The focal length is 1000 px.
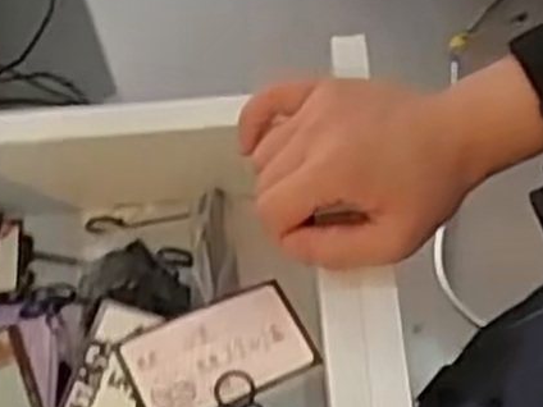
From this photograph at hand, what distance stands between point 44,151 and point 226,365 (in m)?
0.145

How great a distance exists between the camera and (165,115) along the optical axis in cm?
51.1

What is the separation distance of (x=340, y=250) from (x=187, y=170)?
12.9 centimetres

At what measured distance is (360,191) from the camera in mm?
453

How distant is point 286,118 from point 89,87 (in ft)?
2.917

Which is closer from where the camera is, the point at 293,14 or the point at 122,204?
the point at 122,204

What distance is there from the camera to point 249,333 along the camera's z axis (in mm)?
490

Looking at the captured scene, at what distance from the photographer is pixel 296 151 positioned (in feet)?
1.510

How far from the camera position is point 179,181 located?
571mm

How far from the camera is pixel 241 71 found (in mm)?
1790

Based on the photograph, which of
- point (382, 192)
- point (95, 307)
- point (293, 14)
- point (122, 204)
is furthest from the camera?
point (293, 14)

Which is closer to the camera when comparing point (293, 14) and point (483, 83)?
point (483, 83)

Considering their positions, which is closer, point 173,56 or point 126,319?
point 126,319

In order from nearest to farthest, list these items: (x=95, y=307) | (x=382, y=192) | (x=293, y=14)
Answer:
(x=382, y=192)
(x=95, y=307)
(x=293, y=14)

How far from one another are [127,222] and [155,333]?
11.8 centimetres

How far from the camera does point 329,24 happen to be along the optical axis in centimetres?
169.3

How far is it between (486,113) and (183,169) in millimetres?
179

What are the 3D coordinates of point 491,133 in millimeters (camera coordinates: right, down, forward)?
(102, -33, 459)

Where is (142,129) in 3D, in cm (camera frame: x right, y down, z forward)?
(-6.5, -3.7, 51.2)

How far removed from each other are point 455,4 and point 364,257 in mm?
1237

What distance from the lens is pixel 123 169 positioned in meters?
0.551

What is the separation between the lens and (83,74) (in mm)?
1327

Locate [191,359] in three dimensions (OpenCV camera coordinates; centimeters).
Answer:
(-3.8, 7.5, 48.1)
